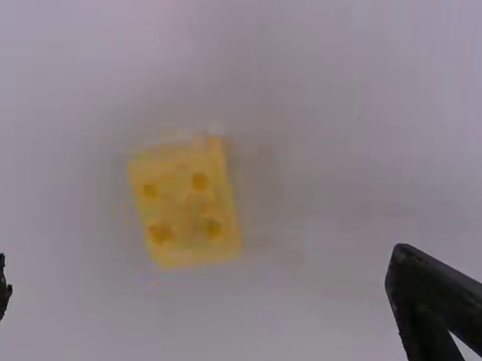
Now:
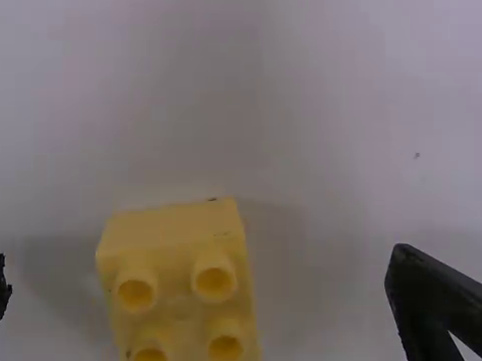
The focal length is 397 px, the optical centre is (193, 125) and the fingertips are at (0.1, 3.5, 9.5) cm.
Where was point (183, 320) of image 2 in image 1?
[182, 215]
